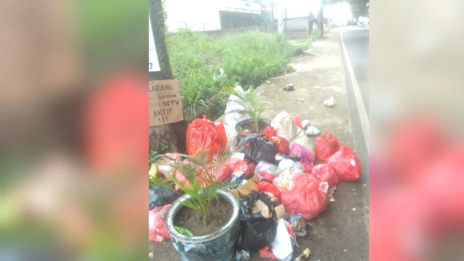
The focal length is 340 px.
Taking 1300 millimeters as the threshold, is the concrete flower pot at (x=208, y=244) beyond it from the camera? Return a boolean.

True

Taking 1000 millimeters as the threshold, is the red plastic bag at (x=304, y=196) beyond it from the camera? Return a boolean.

True

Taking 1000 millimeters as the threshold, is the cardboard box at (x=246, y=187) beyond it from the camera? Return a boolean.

True

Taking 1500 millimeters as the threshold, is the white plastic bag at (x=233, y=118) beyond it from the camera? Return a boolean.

True

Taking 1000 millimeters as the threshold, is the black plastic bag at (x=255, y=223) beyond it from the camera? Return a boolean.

True

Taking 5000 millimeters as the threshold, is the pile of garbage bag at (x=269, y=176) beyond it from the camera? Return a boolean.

False

